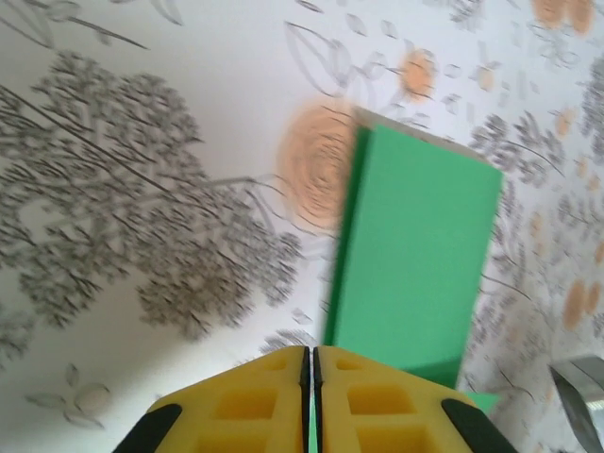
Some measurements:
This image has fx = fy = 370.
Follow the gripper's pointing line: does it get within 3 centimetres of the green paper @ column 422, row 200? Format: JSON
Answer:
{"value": false}
